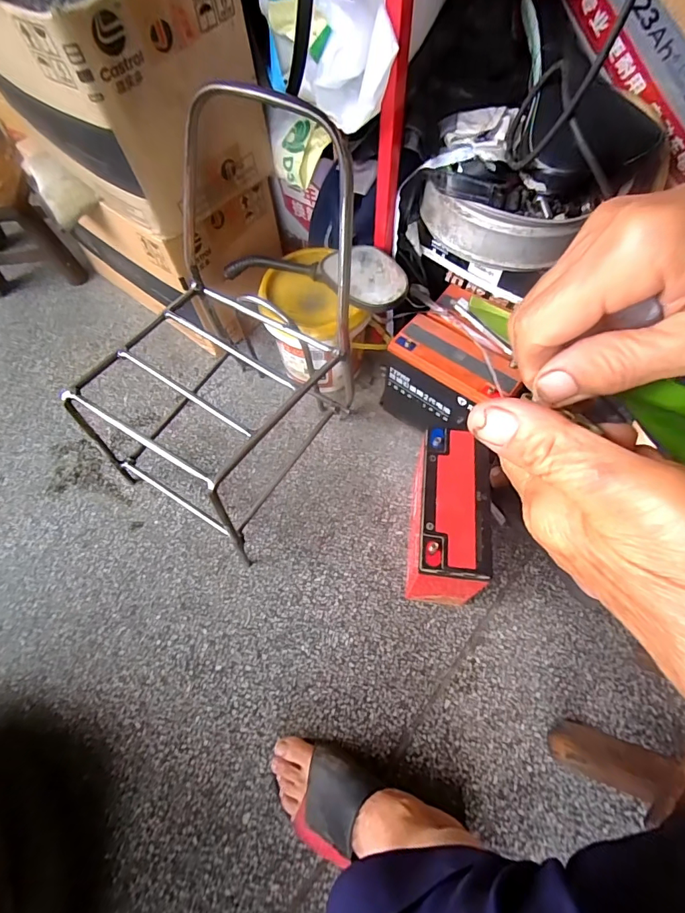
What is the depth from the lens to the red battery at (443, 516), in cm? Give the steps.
Edge pixels: (459, 430), (447, 605)
Real size across the view ≈ 23.1 cm
Size in the image = sqrt((459 - 447)^2 + (605 - 430)^2) = 175 px
Focal length ≈ 440 px
Distance = focal length * real size / size in the image = 440 * 23.1 / 175 = 58.1 cm
